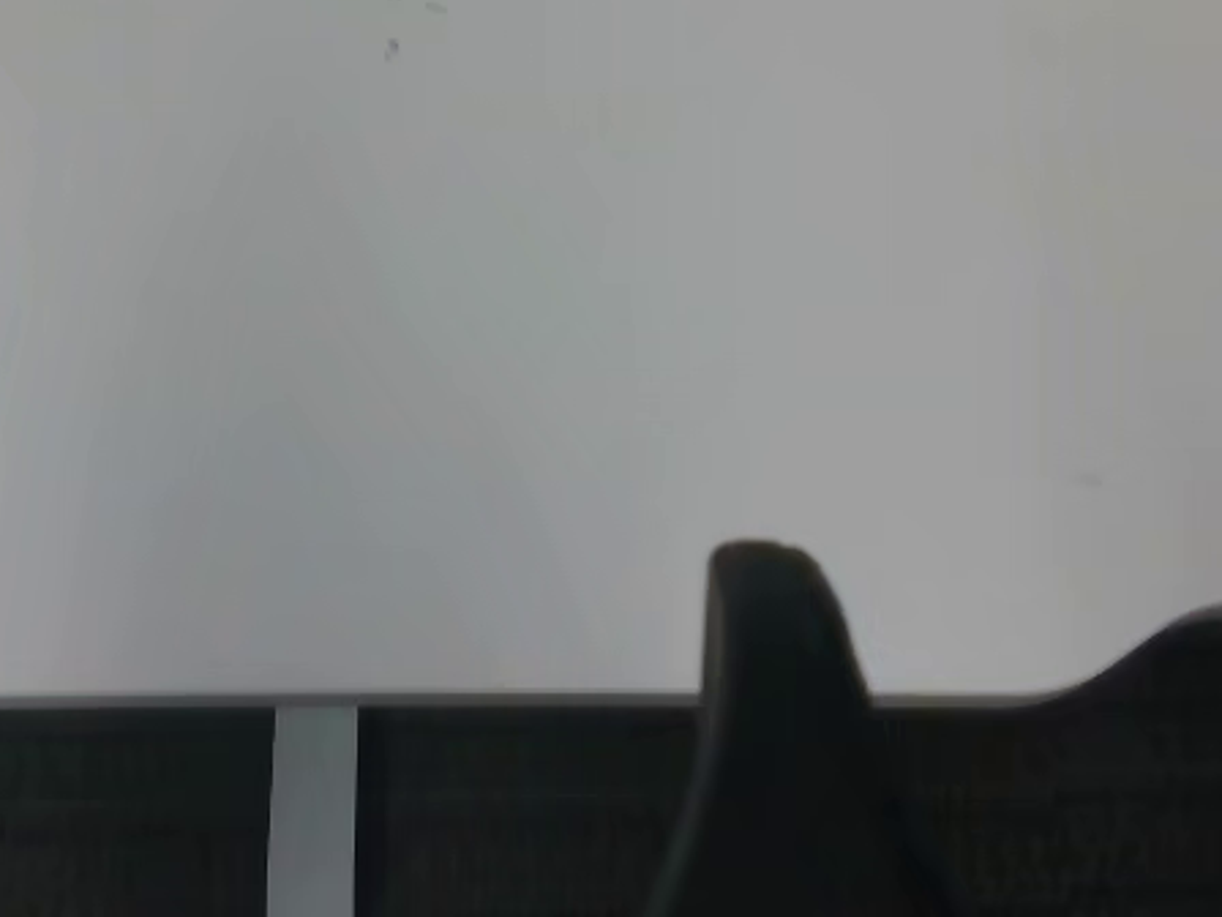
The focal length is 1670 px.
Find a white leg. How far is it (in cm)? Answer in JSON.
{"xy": [312, 847], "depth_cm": 125.4}
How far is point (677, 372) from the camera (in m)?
0.499
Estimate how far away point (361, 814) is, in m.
1.284
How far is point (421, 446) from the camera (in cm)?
49.2
